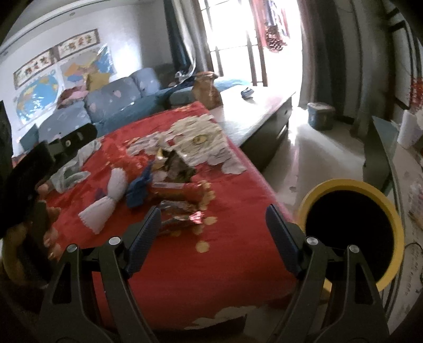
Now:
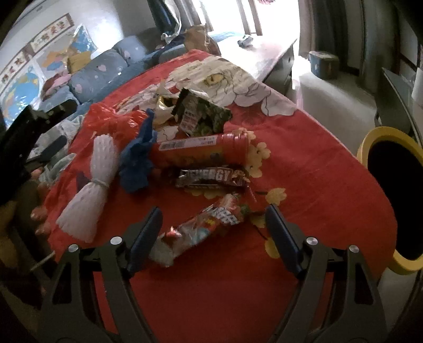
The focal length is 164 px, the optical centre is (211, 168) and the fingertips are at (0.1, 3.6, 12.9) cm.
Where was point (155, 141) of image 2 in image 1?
[151, 180]
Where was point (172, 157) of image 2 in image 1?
[158, 192]
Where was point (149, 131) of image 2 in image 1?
[148, 174]
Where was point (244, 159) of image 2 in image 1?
[198, 199]
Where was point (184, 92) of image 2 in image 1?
[173, 152]
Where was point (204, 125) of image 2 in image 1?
[181, 175]
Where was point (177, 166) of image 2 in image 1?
[160, 197]
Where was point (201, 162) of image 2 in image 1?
[173, 197]
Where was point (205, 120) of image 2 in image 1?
[182, 172]
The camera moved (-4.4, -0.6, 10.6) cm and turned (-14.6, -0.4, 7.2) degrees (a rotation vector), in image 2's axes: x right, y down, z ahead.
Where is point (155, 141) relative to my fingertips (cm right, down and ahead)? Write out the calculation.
Match in image 1: (151, 180)
Lens distortion: small
Corrected for the turn = (151, 180) rotated by (14.6, 0.4, -7.2) degrees = (151, 145)
Disparity in x = 151 - 155 = -4 px, too small to triangulate
Depth by eye ≈ 16.1 cm
Right of the camera ≈ -5.9 cm
Down from the camera ≈ -2.8 cm
Offset = (right, down, depth) - fingertips = (-5.9, -2.8, 16.1) - (0.1, 3.6, 12.9) = (-6.0, -6.4, 3.2) cm
Between the fingers? no
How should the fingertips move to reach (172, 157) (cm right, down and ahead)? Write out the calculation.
Match in image 1: (158, 192)
Lens distortion: too large to triangulate
Depth by eye ≈ 14.8 cm
Right of the camera = (x - centre x) × depth / focal length = (172 - 211) × 14.8 / 164 = -3.5 cm
Down from the camera = (y - centre y) × depth / focal length = (157 - 168) × 14.8 / 164 = -1.0 cm
Offset = (right, down, depth) - fingertips = (-3.5, -1.0, 14.8) - (0.1, 3.6, 12.9) = (-3.6, -4.6, 1.9) cm
Between the fingers? no
